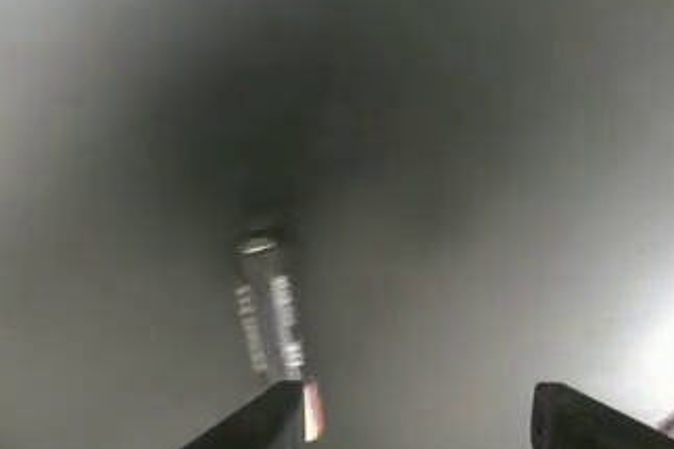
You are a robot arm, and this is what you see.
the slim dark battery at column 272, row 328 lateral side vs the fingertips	Left
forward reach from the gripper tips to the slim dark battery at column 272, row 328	4.6 centimetres
